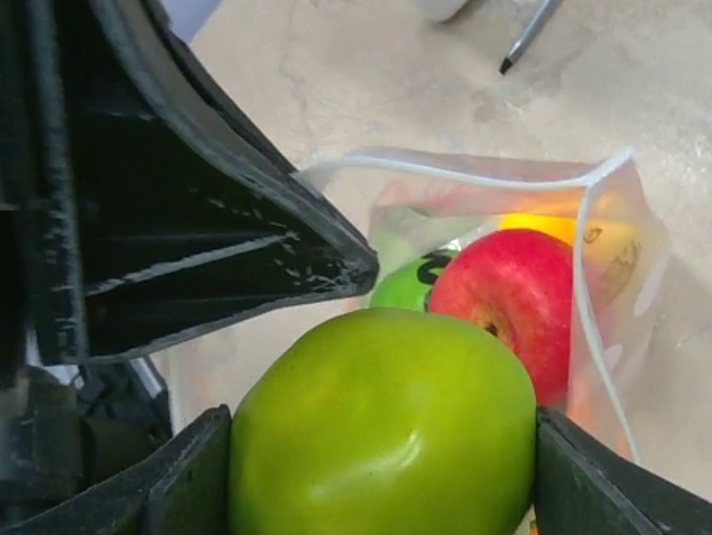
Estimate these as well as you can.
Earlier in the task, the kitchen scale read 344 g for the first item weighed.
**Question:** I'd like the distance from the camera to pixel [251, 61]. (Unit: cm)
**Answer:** 55.2 cm

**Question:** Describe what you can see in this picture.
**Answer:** A gripper holds a shiny green, rounded fruit or vegetable near an open clear zip bag containing a red apple and other green and yellow items, on a pale surface.

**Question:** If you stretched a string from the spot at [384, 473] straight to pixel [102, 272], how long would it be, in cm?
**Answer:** 8.1 cm

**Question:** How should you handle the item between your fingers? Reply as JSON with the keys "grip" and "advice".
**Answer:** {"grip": "gentle but secure", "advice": "Hold it steadily from both sides without squeezing hard, since its smooth skin could slip or bruise, and release it only when it is supported."}

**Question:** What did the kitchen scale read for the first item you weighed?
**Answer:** 344 g

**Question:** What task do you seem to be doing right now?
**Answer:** Moving produce into or out of a bag

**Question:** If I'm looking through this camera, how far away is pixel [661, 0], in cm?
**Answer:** 39.3 cm

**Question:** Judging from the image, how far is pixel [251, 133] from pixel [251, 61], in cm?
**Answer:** 42.1 cm

